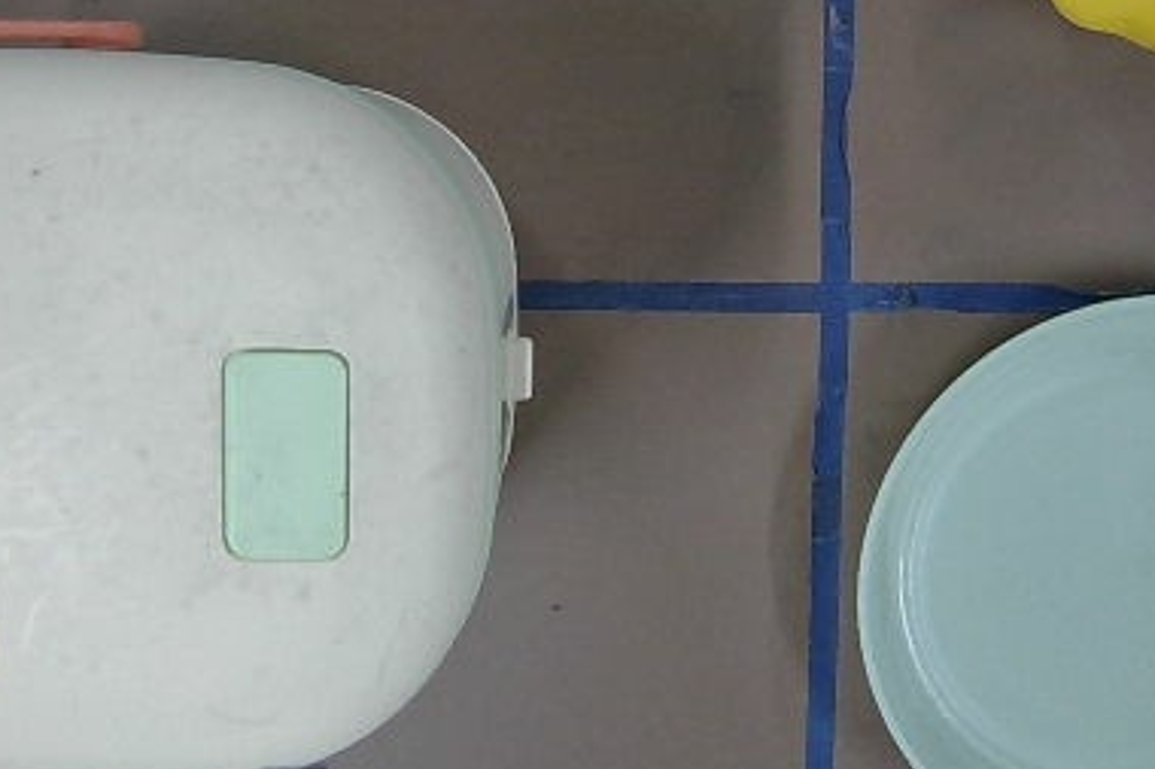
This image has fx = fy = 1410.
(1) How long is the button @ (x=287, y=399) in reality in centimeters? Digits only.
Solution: 4.4
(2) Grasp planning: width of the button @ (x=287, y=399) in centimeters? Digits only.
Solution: 2.5
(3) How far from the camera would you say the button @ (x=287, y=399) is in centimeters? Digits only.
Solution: 29.0
